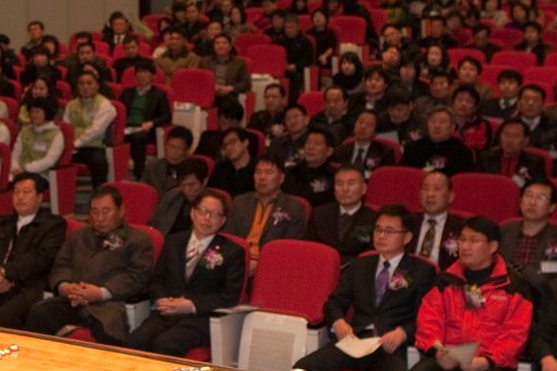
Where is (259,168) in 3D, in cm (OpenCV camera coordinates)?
(-9, -7, 516)

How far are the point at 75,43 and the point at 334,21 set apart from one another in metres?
2.56

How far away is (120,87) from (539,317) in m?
4.63

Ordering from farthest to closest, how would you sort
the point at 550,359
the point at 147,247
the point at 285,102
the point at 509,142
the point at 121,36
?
the point at 121,36 → the point at 285,102 → the point at 509,142 → the point at 147,247 → the point at 550,359

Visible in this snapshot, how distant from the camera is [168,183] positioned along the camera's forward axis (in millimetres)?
5921

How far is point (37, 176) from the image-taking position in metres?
5.07

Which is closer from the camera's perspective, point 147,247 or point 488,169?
point 147,247

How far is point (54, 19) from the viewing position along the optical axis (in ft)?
35.1

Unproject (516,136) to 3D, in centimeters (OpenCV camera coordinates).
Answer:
(118, -24, 608)

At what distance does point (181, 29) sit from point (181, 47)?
1249mm

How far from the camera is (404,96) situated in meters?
7.15

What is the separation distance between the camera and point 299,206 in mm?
5038

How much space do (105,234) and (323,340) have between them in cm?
99

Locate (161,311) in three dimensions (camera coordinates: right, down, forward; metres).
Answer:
(-0.43, 0.46, 4.34)

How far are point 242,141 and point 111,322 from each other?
1766 mm

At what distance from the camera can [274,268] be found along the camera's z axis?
439 centimetres

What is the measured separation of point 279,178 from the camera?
16.9 feet

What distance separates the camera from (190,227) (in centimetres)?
531

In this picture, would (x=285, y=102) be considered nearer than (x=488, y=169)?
No

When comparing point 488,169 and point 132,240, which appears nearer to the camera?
point 132,240

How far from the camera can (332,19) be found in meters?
11.0

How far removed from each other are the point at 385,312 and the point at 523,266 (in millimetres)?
693

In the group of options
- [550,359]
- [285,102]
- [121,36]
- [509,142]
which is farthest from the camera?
[121,36]
